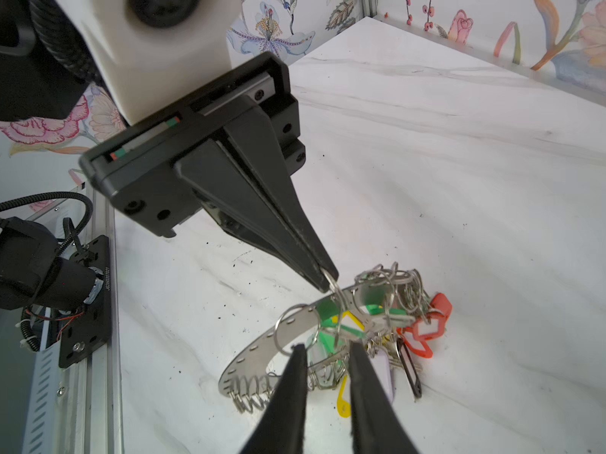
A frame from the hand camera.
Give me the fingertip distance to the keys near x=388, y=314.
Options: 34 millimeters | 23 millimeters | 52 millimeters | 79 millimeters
52 millimeters
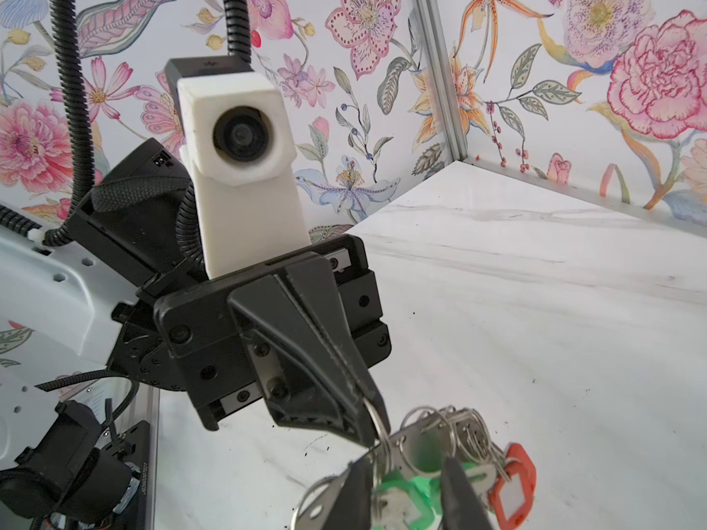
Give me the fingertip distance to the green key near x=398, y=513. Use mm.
21 millimeters
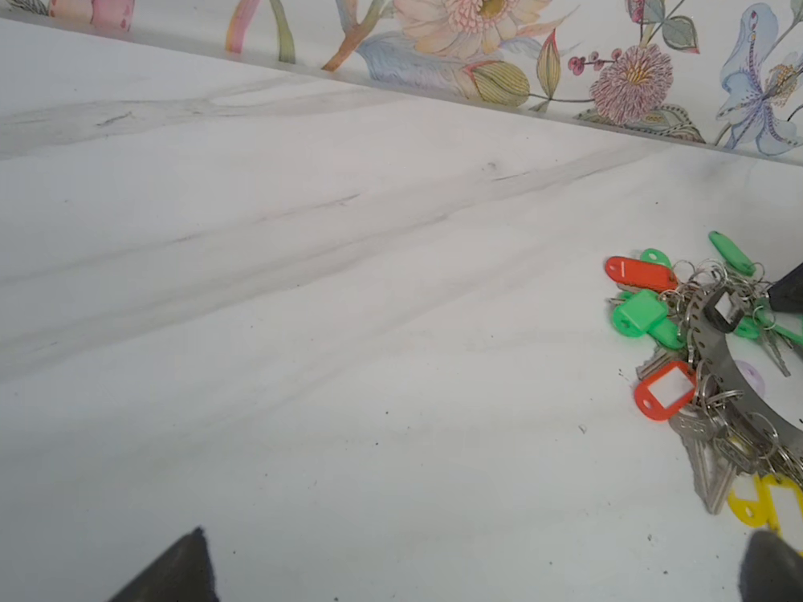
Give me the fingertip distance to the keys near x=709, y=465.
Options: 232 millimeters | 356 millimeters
232 millimeters
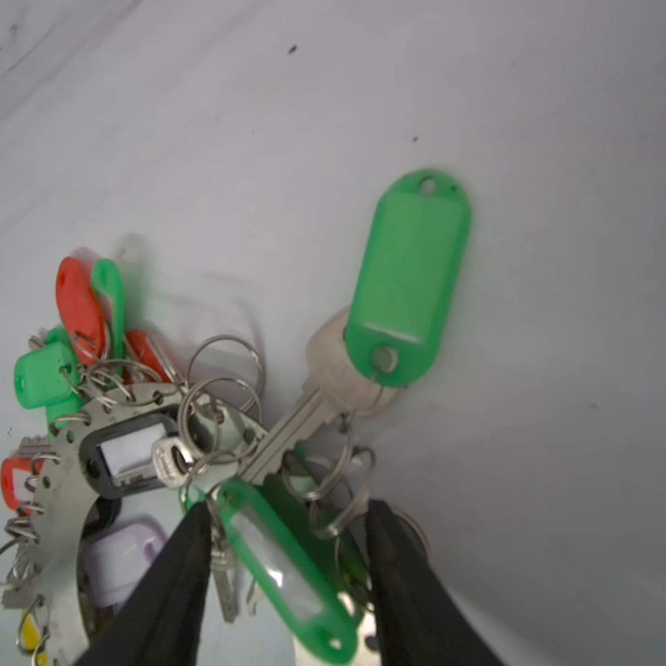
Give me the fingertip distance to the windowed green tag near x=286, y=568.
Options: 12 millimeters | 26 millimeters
12 millimeters
